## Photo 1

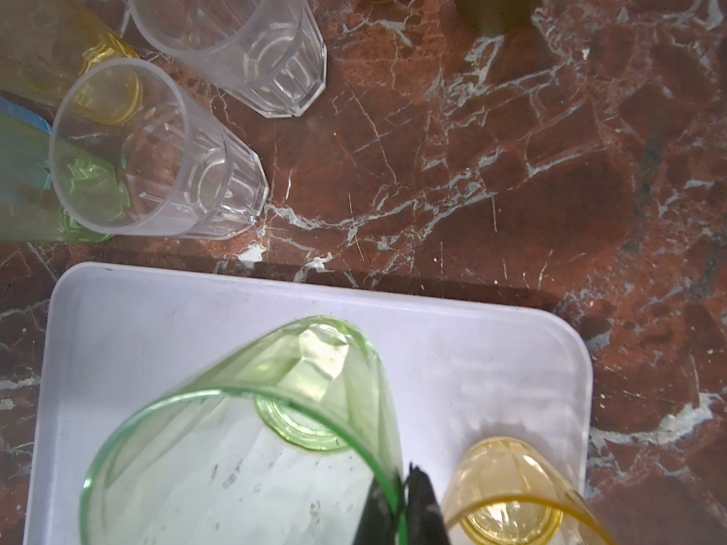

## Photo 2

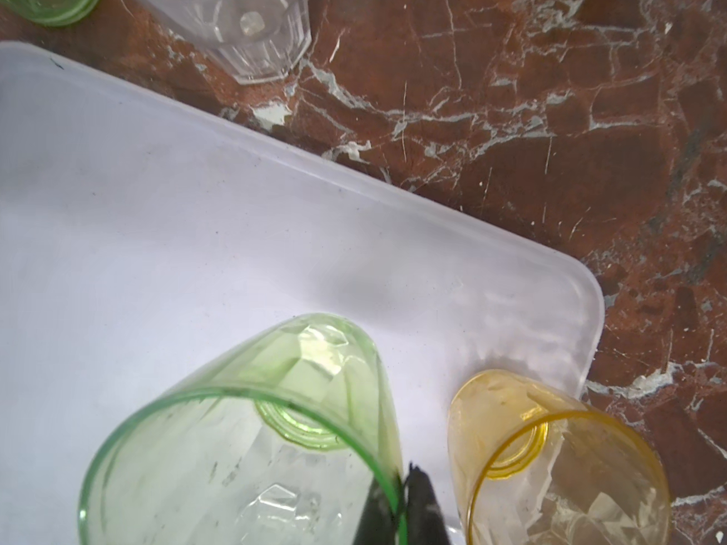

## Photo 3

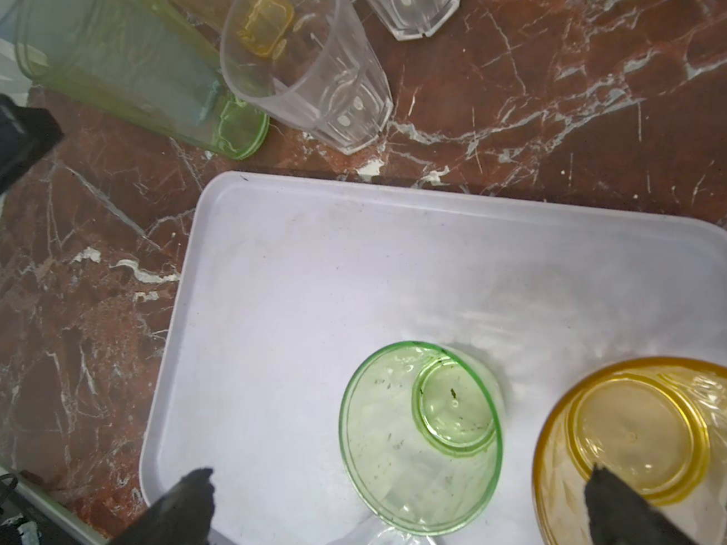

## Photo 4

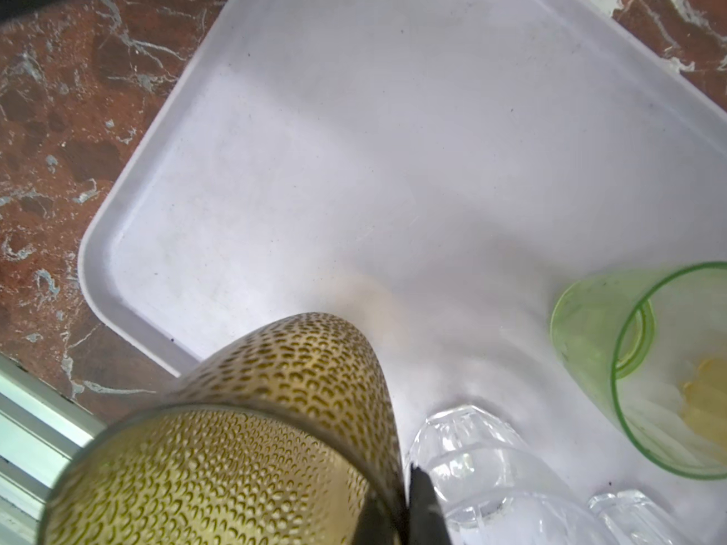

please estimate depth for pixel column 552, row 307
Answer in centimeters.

20.1 cm.

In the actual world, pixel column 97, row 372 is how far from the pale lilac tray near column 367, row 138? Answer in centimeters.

19.7 cm.

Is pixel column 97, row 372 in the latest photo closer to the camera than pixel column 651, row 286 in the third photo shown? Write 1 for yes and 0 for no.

0

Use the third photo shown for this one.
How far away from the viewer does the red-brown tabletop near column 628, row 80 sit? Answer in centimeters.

20.5 cm.

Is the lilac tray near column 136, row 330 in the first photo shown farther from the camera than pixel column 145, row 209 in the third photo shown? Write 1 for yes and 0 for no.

0

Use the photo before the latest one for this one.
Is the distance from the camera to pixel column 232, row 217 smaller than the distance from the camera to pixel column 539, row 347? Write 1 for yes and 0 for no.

0

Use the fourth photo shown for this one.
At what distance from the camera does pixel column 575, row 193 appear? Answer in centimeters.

19.6 cm.

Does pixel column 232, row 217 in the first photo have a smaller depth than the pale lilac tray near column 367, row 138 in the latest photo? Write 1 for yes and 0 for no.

0

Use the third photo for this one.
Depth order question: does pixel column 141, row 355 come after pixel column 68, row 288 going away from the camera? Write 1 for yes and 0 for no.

0

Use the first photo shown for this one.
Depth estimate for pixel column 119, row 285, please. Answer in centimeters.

30.5 cm.

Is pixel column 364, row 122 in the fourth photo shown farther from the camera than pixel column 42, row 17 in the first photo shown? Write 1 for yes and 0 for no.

0

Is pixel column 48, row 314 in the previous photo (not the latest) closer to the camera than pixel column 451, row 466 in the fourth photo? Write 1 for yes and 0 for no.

0

